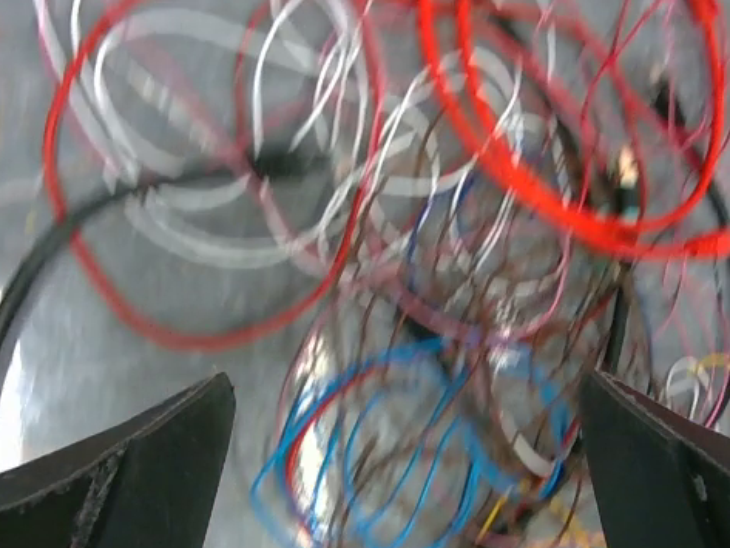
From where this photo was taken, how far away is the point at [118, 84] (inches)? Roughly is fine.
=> 9 in, roughly.
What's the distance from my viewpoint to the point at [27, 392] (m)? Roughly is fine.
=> Its depth is about 0.22 m.
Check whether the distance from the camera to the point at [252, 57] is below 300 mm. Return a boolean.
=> true
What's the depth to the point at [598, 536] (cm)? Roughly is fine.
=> Approximately 31 cm.
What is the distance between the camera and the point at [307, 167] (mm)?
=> It's roughly 251 mm from the lens.
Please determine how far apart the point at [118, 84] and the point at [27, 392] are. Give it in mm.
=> About 116 mm apart.
